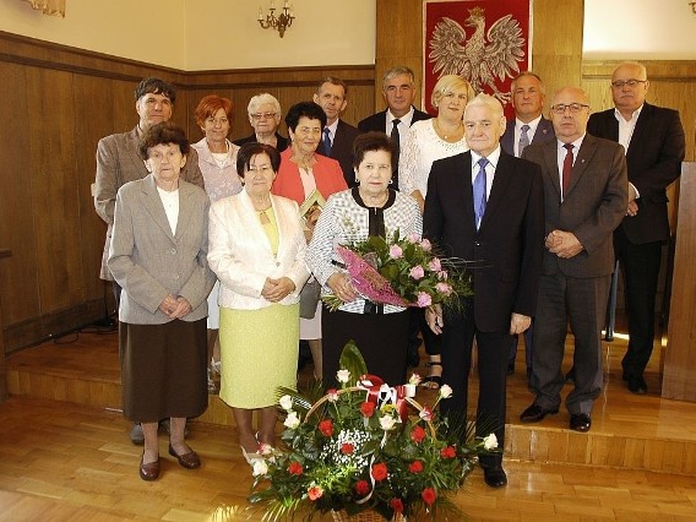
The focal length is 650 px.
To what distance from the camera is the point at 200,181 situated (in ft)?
11.5

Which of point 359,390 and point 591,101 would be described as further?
point 591,101

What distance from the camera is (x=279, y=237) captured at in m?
3.05

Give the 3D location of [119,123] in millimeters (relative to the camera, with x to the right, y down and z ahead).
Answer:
(-1976, -1193, 5695)

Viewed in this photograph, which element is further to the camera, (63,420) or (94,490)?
(63,420)

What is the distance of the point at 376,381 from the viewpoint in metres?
2.21

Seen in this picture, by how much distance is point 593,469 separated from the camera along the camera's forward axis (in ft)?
10.9

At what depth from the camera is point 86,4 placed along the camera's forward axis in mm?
5276

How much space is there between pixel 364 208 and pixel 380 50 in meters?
3.75

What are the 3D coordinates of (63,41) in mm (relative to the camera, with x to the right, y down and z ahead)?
(-2191, -1693, 5075)

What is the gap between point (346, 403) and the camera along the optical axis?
2.24m

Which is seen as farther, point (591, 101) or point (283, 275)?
point (591, 101)

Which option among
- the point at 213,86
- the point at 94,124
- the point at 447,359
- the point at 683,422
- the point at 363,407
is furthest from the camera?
the point at 213,86

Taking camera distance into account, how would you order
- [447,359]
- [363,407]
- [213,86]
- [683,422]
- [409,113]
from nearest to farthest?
[363,407], [447,359], [683,422], [409,113], [213,86]

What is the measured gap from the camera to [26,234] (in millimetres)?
4849

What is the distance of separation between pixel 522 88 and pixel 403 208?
58.3 inches

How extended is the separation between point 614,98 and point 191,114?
4537mm

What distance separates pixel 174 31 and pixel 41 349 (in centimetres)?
349

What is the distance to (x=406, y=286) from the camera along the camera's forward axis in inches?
95.4

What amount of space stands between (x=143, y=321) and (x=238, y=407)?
0.60 m

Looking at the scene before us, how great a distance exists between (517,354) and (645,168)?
1630 mm

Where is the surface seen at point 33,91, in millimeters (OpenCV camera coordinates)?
(-2303, -1244, 4839)

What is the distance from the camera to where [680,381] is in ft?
12.3
